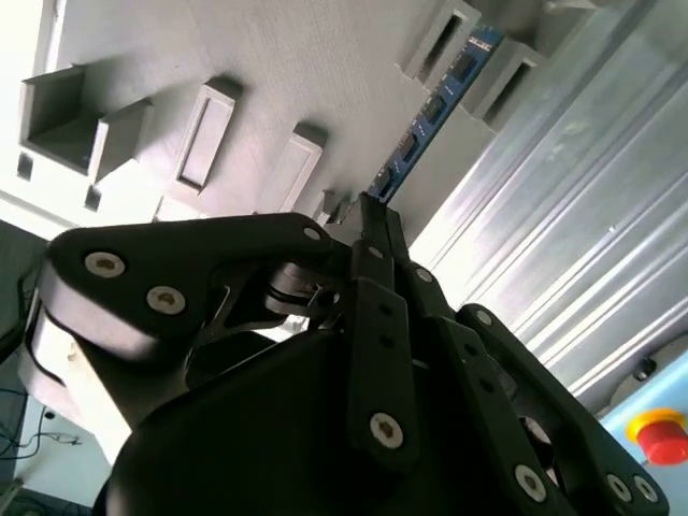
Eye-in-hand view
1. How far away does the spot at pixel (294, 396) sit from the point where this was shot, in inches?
roughly 2.9 inches
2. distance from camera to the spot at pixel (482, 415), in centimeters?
roughly 7.7 centimeters
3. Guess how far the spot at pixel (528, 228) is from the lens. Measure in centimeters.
roughly 24.9 centimeters
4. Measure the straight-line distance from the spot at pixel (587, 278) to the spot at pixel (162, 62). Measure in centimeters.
roughly 27.0 centimeters
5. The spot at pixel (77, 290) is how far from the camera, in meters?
roughly 0.069 meters
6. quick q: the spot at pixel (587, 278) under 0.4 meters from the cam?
yes
